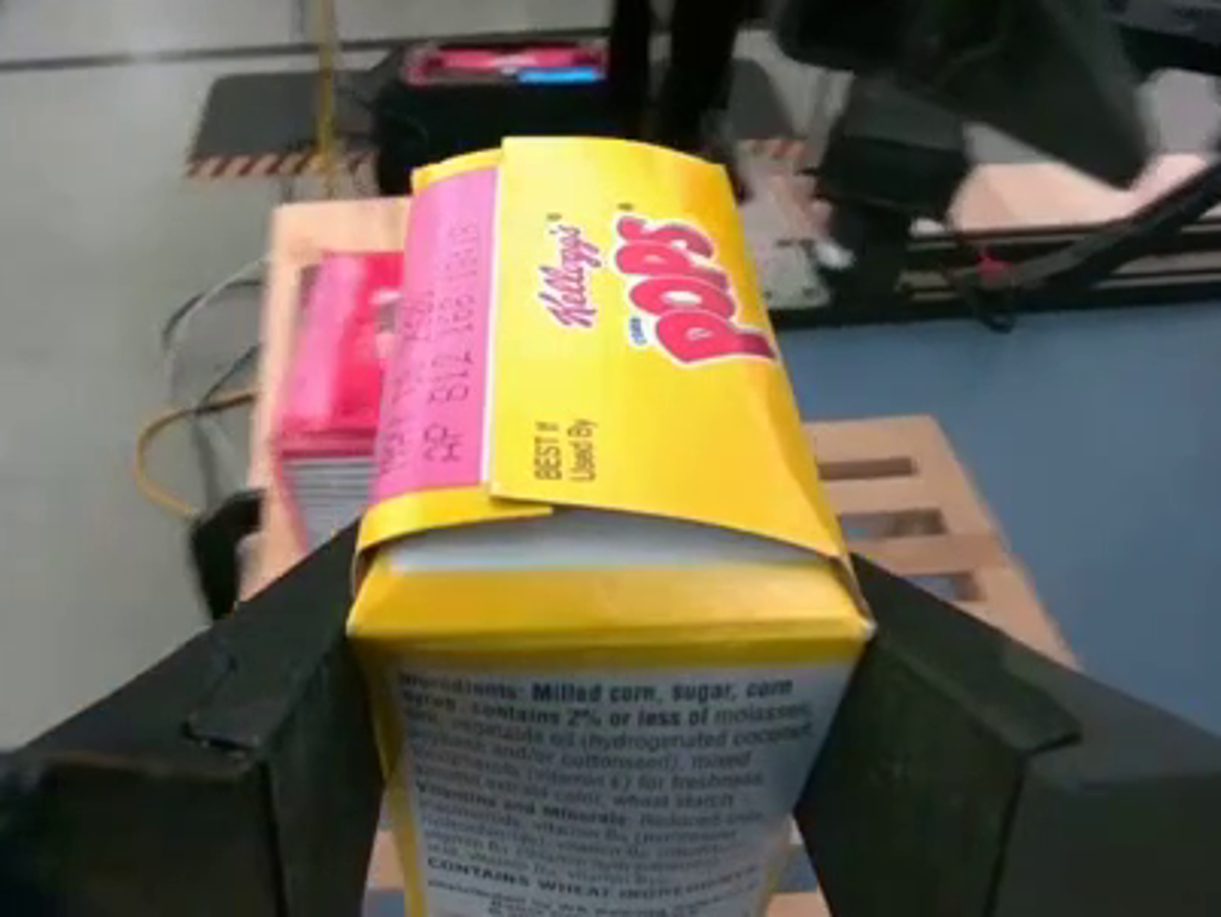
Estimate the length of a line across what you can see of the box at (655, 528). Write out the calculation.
True size ≈ 3.7 cm
Edges: (362, 528), (836, 528)
Size in the image = 836 - 362 = 474 px
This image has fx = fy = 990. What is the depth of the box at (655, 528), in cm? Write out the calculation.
Depth = focal length × true size / size in the image = 990 × 3.7 / 474 = 7.7 cm
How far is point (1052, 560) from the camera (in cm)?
53.3
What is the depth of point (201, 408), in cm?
178.5
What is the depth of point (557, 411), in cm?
8.1
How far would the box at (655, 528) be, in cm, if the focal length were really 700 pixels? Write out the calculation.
Depth = focal length × true size / size in the image = 700 × 3.7 / 474 = 5.5 cm
